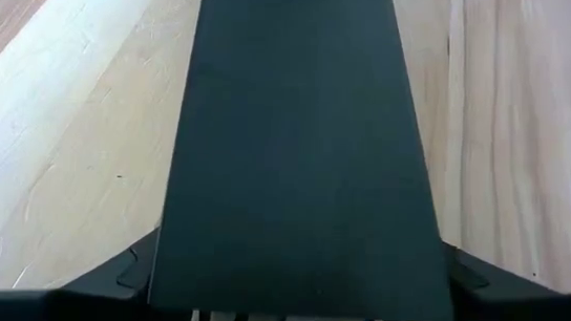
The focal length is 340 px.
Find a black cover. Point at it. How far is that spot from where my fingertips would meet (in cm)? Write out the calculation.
Where the fingertips would meet: pixel (282, 221), depth ≈ 11.0 cm
Black cover: pixel (300, 236), depth ≈ 6.6 cm
Forward = object depth − fingertip depth = 6.6 − 11.0 = -4.4 cm
Right of the fingertips ≈ 0.0 cm
Down from the fingertips ≈ -0.4 cm
Distance = √(forward² + right² + down²) = √((-4.4)² + 0.0² + (-0.4)²) = 4.4 cm
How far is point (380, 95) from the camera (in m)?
0.08
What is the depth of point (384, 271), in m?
0.06
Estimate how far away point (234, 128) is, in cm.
7.6
